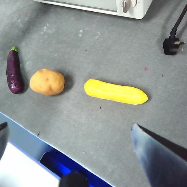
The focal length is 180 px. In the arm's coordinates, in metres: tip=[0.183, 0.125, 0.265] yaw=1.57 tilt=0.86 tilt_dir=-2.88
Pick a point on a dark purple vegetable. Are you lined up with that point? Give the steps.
Dark purple vegetable: at (14, 71)
Going straight down, the gripper lands at: (106, 159)
Error right in the image ≈ -0.226 m
Error up in the image ≈ 0.225 m
Image right, in the arm's axes = (cos(yaw), sin(yaw)) = (cos(1.57), sin(1.57)) = (0.001, 1.000)
Image up, in the arm's axes = (-sin(yaw), cos(yaw)) = (-1.000, 0.001)
Move = error right · image right + error up · image up = -0.226 · (0.001, 1.000) + 0.225 · (-1.000, 0.001) = (-0.225, -0.226) m
Goal = tip + move = (0.183, 0.125) + (-0.225, -0.226) = (-0.042, -0.101) m
Length of the move = √((-0.225)² + (-0.226)²) = 0.319 m
Lined up (within 0.02 m)? 0.319 ≥ 0.02, so no
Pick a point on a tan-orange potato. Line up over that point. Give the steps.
Tan-orange potato: at (47, 81)
Going straight down, the gripper lands at: (106, 159)
Error right in the image ≈ -0.117 m
Error up in the image ≈ 0.165 m
Image right, in the arm's axes = (cos(yaw), sin(yaw)) = (cos(1.57), sin(1.57)) = (0.001, 1.000)
Image up, in the arm's axes = (-sin(yaw), cos(yaw)) = (-1.000, 0.001)
Move = error right · image right + error up · image up = -0.117 · (0.001, 1.000) + 0.165 · (-1.000, 0.001) = (-0.165, -0.117) m
Goal = tip + move = (0.183, 0.125) + (-0.165, -0.117) = (0.018, 0.008) m
Length of the move = √((-0.165)² + (-0.117)²) = 0.202 m
Lined up already (within 0.02 m)? 0.202 ≥ 0.02, so no
